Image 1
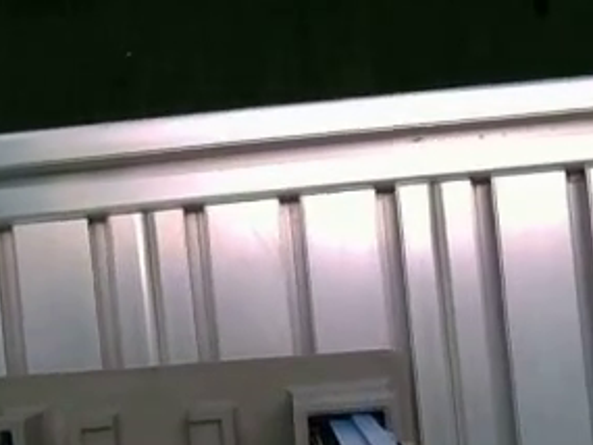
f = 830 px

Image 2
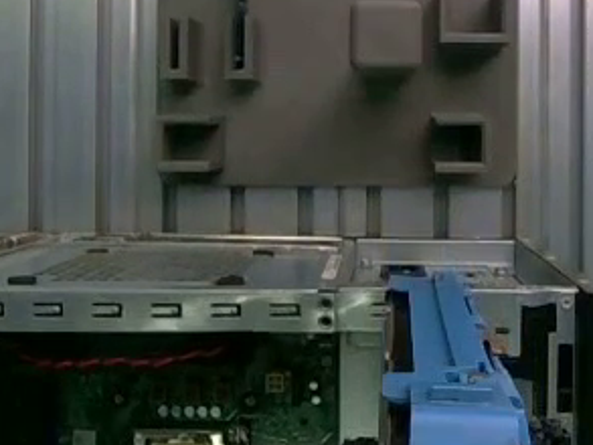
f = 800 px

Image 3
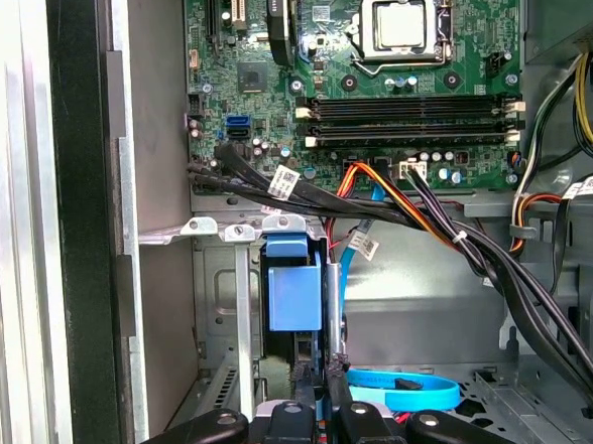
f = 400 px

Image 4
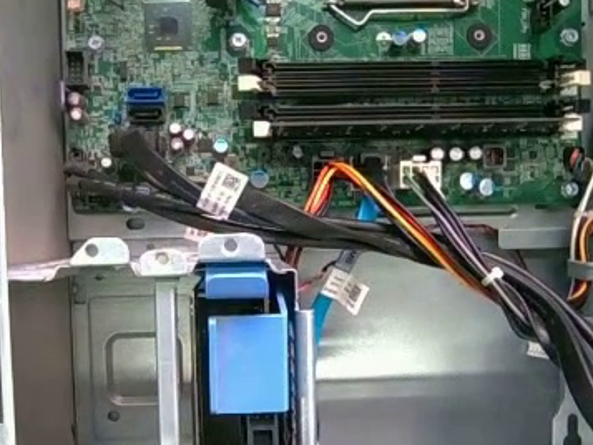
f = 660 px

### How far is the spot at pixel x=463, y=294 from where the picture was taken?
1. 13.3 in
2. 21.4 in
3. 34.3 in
1.

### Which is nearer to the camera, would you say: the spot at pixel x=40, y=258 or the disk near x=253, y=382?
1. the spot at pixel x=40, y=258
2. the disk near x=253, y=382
2.

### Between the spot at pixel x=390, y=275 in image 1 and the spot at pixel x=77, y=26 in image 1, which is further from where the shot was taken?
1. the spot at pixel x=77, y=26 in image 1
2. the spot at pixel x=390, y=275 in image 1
1.

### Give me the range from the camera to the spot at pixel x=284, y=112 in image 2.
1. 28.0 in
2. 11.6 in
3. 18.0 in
3.

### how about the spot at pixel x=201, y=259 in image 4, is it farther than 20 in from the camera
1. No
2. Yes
1.

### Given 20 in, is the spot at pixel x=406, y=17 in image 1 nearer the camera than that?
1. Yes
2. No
2.

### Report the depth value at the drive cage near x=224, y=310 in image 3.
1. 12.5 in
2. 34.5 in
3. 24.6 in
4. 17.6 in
1.

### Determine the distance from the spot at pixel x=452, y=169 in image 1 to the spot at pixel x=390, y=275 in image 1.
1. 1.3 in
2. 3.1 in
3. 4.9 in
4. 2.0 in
4.

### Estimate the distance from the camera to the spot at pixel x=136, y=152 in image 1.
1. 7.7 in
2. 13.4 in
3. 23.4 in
2.

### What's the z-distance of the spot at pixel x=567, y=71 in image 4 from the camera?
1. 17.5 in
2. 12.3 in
2.

